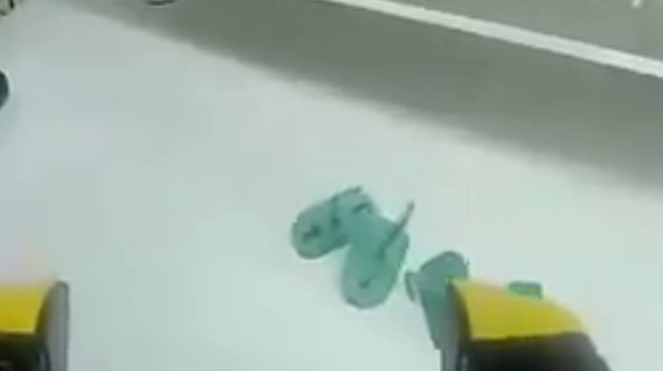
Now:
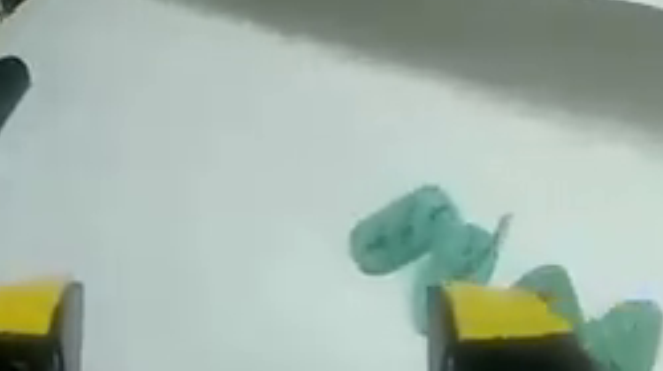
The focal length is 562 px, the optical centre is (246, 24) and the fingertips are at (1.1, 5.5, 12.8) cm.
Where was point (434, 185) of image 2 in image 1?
[357, 188]
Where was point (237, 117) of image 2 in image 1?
[197, 132]
